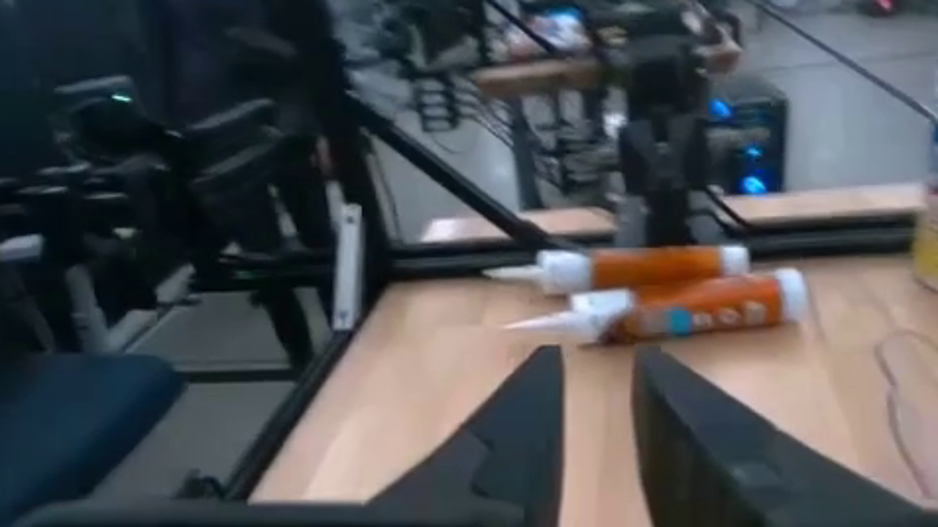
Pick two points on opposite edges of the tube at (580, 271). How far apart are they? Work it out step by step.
Actual span: about 29.0 cm
Opposite edges: (486, 274), (748, 267)
Span in the image = sqrt((748 - 486)^2 + (274 - 267)^2) = 262 px
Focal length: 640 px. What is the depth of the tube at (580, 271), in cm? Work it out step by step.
Distance = focal length * actual span / span in the image = 640 * 29.0 / 262 = 70.8 cm
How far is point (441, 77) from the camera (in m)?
2.09
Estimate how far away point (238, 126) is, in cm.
88.5
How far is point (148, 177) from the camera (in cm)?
68.3
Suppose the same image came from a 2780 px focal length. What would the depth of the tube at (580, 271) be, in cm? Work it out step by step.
Distance = focal length * actual span / span in the image = 2780 * 29.0 / 262 = 307.7 cm
